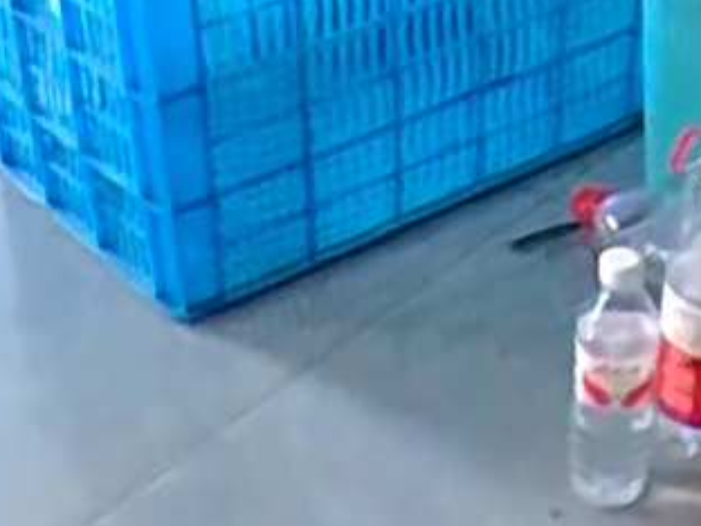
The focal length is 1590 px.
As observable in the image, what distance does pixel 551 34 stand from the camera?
1.585 metres

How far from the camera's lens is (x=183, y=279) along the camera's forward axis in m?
1.418

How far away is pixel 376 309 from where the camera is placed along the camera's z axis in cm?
147.8

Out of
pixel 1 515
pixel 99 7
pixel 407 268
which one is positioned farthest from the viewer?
pixel 407 268

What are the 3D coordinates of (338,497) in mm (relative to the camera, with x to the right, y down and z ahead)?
(-10, 182, 1240)

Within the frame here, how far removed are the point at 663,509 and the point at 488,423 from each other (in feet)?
0.572

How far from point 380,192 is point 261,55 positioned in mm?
221

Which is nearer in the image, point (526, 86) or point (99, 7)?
point (99, 7)

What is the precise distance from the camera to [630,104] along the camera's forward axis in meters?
1.675

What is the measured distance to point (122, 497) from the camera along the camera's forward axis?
121.9cm

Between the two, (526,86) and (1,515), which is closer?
(1,515)

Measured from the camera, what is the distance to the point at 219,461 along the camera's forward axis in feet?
4.146

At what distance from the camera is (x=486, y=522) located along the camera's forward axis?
3.992ft

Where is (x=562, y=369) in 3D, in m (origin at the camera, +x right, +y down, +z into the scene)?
(0.182, 0.092, 1.383)

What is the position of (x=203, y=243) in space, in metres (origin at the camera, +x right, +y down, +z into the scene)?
(-0.131, -0.017, 1.409)

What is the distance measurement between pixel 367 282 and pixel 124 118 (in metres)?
0.290

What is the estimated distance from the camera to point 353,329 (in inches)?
57.02

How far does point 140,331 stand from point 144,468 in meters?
0.182

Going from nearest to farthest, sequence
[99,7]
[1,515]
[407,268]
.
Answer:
[1,515]
[99,7]
[407,268]

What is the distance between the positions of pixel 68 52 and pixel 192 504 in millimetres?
453

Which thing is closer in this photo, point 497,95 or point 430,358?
point 430,358

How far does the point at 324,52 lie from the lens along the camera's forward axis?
140.7 centimetres

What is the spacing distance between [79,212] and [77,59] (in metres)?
0.168
